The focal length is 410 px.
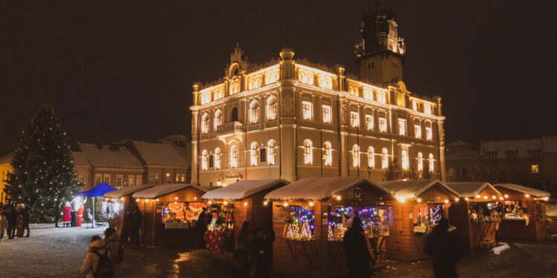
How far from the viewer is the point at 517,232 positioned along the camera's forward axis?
2372 cm

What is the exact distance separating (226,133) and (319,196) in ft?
86.9

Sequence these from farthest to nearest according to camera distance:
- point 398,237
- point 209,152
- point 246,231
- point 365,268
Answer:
point 209,152 → point 398,237 → point 246,231 → point 365,268

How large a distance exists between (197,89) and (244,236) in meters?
37.8

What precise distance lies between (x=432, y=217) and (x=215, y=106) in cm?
2884

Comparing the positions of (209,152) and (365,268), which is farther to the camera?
(209,152)

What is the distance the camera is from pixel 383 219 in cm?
1639

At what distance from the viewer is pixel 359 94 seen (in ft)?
139

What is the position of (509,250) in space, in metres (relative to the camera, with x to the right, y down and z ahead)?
(10.57, 5.14, 18.97)

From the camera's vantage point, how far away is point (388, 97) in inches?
1795

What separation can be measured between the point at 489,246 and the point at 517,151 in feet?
181

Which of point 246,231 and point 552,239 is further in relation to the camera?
point 552,239

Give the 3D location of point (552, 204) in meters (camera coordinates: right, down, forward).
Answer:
(26.94, 6.49, 40.62)

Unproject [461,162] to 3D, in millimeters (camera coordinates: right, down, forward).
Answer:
(31875, 4138, 72062)

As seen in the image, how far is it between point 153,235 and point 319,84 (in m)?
22.0

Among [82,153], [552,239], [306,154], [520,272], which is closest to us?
[520,272]

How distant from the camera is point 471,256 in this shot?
1736cm

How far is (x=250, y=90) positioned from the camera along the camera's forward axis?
38719 mm

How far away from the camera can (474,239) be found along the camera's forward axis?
66.0 ft

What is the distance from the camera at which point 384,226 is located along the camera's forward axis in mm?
16188

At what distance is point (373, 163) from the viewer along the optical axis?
139 feet

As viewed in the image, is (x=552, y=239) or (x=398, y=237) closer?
(x=398, y=237)

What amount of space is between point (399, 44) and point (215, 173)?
2766 cm
